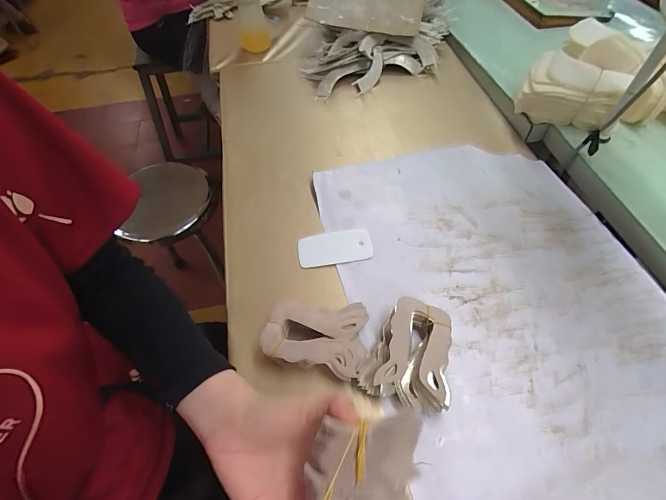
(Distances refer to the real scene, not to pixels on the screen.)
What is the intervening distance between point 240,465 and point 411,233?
0.362 metres

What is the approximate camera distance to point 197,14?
0.922m

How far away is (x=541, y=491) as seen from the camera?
33.6 centimetres

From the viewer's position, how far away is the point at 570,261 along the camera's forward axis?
488 millimetres

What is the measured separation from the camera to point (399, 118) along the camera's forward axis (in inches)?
25.74

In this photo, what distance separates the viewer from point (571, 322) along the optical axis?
43.8 cm

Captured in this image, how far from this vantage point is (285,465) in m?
0.274

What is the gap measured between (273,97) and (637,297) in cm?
68.0

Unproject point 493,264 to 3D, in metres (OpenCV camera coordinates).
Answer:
(0.218, 0.019, 0.488)

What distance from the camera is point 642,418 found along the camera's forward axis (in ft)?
1.226

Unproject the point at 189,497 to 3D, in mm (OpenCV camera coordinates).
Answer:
(-167, 288, 417)

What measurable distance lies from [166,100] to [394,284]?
1.547m

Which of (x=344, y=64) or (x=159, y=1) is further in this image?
(x=159, y=1)

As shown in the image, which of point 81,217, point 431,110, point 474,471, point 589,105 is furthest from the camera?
point 431,110

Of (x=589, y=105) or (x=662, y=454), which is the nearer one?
(x=662, y=454)

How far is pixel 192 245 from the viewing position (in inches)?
39.37

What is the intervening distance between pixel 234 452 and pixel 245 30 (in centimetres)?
89.9

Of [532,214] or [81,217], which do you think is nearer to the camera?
[81,217]

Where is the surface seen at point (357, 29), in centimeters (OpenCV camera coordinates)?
(4.9, -44.0, 71.9)

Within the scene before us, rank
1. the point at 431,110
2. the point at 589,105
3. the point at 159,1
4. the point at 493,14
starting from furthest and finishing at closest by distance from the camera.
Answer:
1. the point at 159,1
2. the point at 493,14
3. the point at 431,110
4. the point at 589,105

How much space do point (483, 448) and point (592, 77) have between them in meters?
0.563

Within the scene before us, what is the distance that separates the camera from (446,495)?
13.45 inches

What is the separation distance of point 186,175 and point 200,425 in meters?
0.771
